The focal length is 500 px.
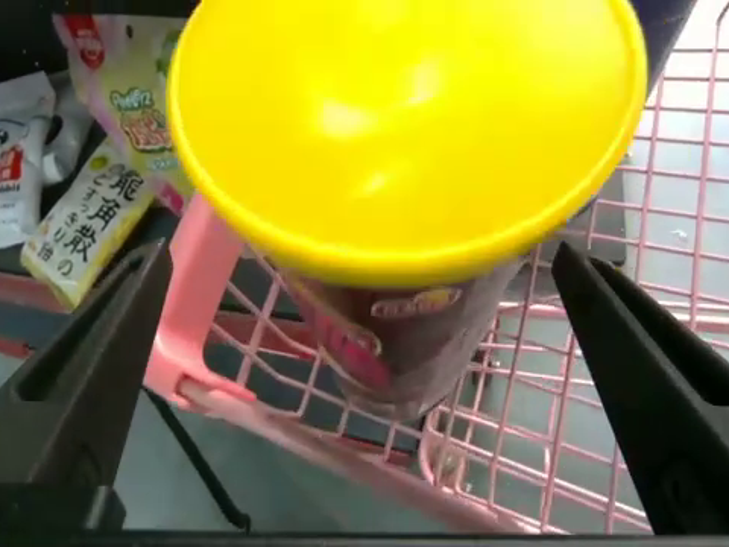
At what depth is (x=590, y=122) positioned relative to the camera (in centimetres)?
6.4

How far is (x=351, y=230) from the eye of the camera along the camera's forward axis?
62mm

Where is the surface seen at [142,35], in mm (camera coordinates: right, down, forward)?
(-143, -153, 307)

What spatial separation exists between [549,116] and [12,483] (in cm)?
8.2

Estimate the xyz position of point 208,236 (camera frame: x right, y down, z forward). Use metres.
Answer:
(-0.059, -0.014, 0.184)

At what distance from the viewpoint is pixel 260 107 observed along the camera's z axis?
0.224ft

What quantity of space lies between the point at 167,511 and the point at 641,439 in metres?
0.992

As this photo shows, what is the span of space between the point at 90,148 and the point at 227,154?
622mm

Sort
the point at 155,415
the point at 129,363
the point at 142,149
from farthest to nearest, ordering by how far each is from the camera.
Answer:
1. the point at 155,415
2. the point at 142,149
3. the point at 129,363

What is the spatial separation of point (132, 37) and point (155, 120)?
0.054 m

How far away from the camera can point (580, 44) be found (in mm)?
68

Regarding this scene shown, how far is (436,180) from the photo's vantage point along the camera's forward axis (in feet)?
0.209

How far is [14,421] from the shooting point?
2.62 inches

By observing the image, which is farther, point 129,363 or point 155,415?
point 155,415

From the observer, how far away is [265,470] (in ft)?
2.842

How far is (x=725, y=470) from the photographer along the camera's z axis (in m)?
0.073

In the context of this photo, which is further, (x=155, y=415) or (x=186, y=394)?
(x=155, y=415)

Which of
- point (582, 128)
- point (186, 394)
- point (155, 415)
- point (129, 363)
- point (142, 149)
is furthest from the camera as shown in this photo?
point (155, 415)

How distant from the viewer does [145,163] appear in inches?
15.22

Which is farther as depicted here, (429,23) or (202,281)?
(202,281)

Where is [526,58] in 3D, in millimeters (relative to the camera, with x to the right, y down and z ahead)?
(21, -28, 68)

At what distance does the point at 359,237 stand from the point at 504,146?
0.022 meters

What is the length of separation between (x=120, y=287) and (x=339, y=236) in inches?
2.31
